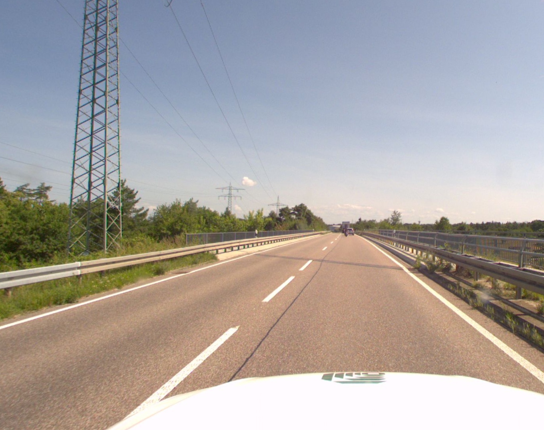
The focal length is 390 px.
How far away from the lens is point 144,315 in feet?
25.7

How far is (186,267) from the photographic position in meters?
15.9

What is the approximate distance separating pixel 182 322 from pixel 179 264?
908 centimetres

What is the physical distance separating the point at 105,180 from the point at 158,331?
33.7 m

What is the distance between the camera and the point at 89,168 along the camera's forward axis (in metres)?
40.4

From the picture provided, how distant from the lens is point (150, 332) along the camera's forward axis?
21.2ft

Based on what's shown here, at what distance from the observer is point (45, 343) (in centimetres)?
623

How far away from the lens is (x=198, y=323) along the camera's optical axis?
6932mm

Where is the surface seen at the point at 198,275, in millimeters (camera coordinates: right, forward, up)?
(-2398, 14225, -2075)

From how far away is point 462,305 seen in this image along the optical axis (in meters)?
7.06

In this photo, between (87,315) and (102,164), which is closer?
(87,315)

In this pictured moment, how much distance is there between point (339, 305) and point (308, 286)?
2.93 metres

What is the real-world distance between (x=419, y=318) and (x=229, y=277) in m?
7.61

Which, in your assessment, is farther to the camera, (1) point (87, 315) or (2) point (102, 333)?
(1) point (87, 315)

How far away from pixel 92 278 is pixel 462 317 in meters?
9.53

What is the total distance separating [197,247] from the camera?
17.9 metres

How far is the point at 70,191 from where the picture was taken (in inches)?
1482

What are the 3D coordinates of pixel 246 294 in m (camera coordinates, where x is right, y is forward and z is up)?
(-0.51, 9.53, -1.89)

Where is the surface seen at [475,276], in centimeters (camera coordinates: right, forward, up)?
(545, 946, -163)

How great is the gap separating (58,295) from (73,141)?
3229 cm

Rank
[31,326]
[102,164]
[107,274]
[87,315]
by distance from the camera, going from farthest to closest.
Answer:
[102,164], [107,274], [87,315], [31,326]

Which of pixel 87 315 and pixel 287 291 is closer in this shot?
pixel 87 315

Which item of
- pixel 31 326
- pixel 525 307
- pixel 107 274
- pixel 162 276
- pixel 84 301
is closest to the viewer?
pixel 525 307
